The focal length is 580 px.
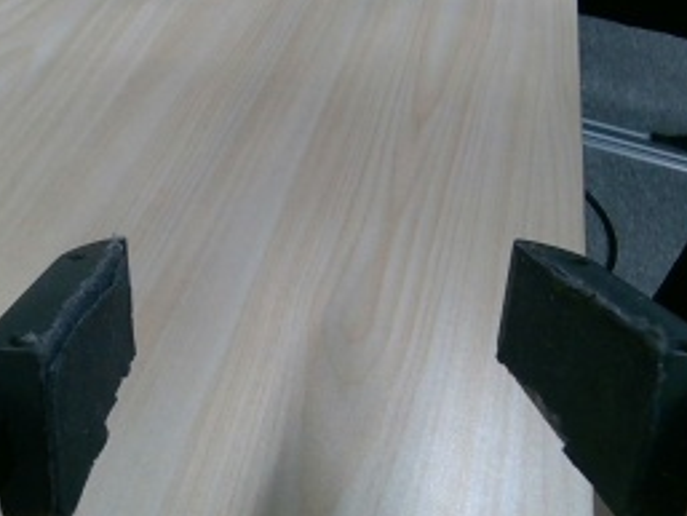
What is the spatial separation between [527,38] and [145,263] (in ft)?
0.719

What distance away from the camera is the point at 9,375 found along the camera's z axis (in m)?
0.063

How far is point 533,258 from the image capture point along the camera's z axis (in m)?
0.099

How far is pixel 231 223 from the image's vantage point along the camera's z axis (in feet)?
0.640

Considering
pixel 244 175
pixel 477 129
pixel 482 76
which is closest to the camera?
pixel 244 175

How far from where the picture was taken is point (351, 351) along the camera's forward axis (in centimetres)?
17.5

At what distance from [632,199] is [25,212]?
1226 mm

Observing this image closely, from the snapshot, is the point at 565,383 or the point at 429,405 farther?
the point at 429,405

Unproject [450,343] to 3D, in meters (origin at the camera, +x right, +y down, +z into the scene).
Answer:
(0.032, 0.026, 0.183)

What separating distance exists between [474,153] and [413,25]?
0.088 m

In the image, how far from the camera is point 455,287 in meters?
0.196

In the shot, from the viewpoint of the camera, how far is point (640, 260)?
1.121 metres

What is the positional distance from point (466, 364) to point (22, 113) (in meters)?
0.184

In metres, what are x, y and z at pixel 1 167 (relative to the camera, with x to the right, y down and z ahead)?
(-0.122, -0.032, 0.192)

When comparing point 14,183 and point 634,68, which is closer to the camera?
point 14,183

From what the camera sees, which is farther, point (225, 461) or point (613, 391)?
point (225, 461)

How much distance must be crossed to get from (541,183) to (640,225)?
1053 millimetres

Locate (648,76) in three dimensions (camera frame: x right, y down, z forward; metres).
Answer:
(0.720, -0.436, 1.472)

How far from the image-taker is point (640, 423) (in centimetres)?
7.7

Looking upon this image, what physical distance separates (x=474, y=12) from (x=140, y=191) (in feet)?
0.656

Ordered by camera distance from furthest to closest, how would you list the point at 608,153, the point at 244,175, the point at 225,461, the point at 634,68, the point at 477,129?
the point at 634,68
the point at 608,153
the point at 477,129
the point at 244,175
the point at 225,461

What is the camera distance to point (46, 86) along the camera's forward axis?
22.0 cm

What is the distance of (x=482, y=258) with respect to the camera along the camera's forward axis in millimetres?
205
